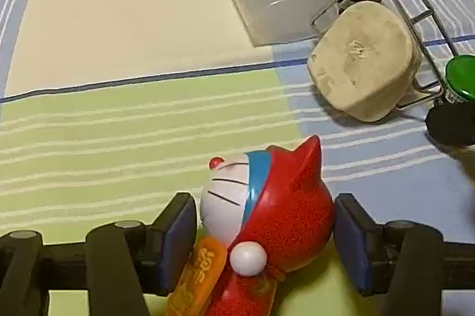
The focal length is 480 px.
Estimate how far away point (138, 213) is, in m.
0.187
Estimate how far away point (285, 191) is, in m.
0.136
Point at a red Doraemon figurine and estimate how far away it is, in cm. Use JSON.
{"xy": [268, 208], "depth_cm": 13.4}
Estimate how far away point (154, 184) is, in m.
0.197
